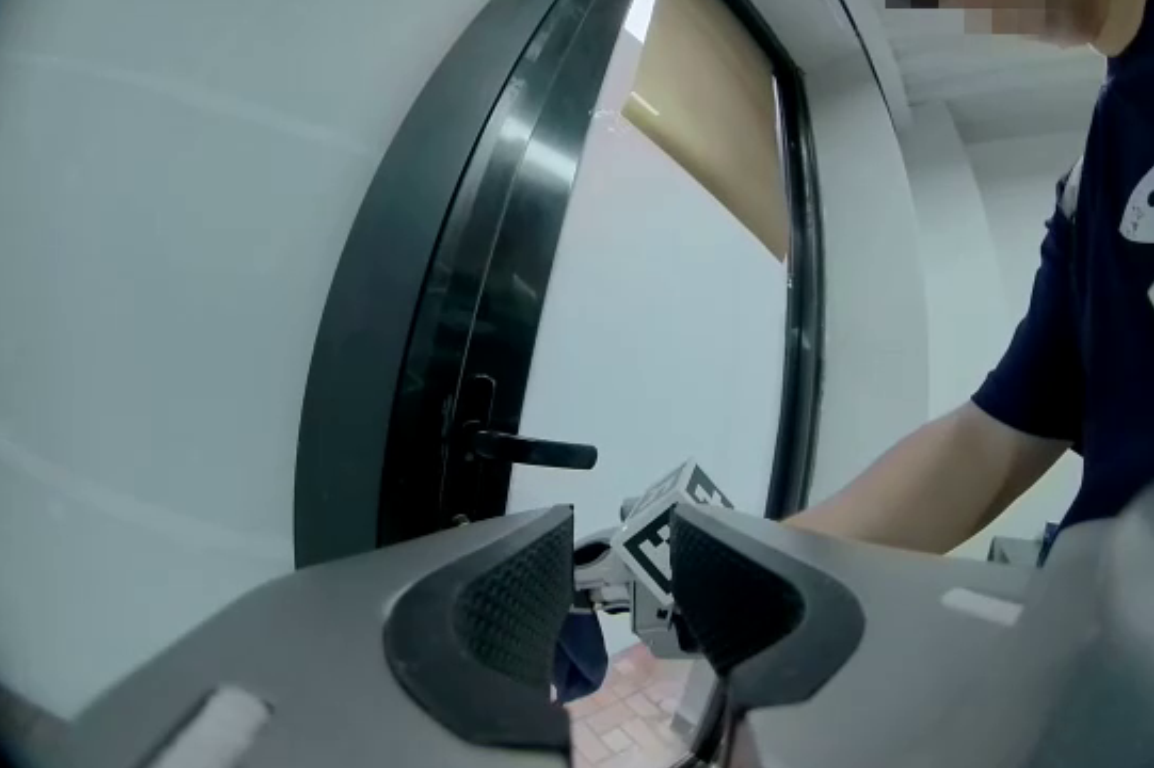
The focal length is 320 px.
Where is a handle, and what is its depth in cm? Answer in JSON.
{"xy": [527, 453], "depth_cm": 26.9}
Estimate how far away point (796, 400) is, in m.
0.792
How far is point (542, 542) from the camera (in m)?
0.077
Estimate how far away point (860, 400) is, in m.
0.733
